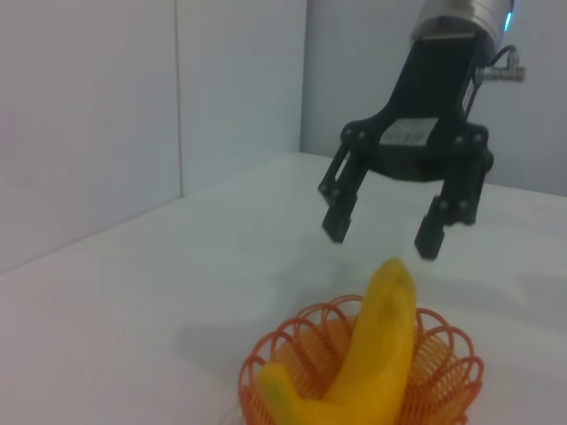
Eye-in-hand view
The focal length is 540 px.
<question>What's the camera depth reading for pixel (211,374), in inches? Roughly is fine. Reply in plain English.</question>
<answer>Its depth is about 16 in.</answer>
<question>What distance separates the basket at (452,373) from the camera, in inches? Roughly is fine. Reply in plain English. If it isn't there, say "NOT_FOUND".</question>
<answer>It's 15 in away.</answer>
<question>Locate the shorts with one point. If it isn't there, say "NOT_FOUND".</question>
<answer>NOT_FOUND</answer>
